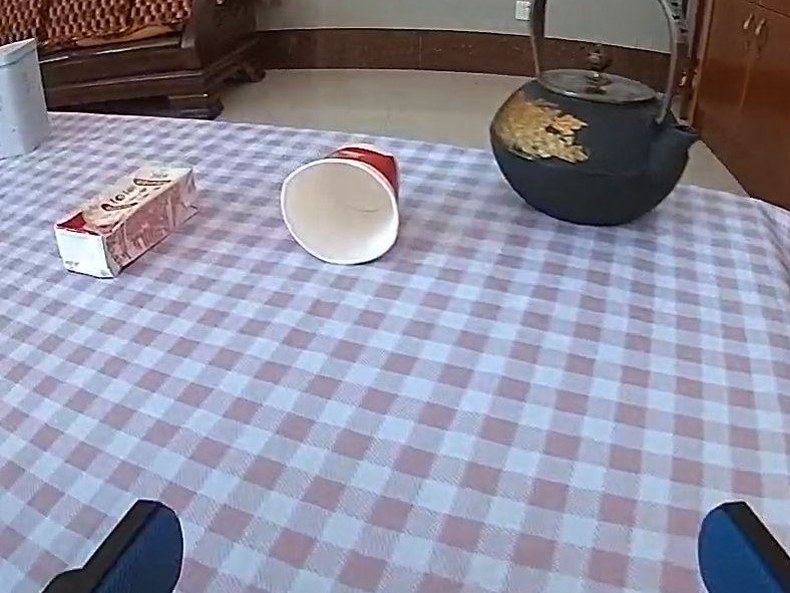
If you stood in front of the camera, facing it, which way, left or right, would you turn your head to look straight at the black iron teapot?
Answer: Left.
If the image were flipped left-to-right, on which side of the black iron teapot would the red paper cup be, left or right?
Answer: Right.
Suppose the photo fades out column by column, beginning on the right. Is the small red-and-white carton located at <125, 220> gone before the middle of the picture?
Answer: No.
